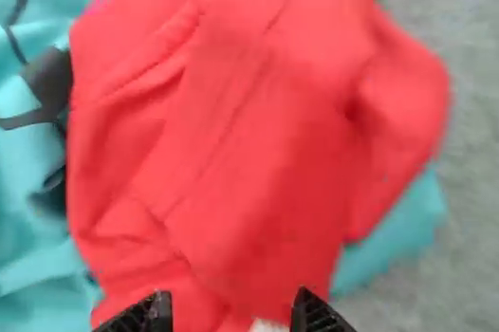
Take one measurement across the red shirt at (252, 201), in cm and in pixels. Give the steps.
Real size ~ 11.7 cm
Opposite edges: (67, 201), (397, 201)
Size in pixels = 397 - 67 = 330 px
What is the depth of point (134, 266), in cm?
15.8
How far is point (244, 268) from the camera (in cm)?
13.6
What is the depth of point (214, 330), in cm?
16.7
